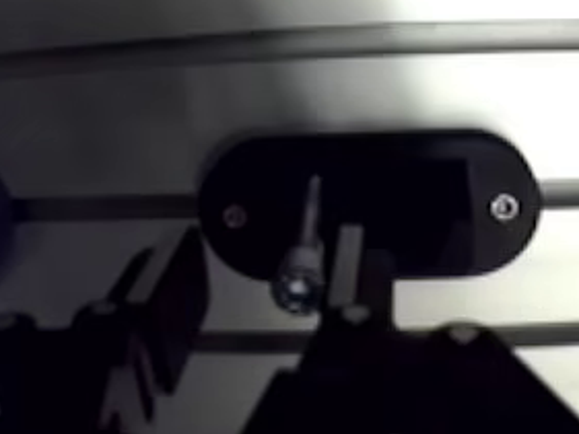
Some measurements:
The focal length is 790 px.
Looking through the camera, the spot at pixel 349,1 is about 224mm away.
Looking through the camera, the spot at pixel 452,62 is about 226mm away.
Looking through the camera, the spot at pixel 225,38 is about 241mm away.
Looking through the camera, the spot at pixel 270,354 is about 271mm away.
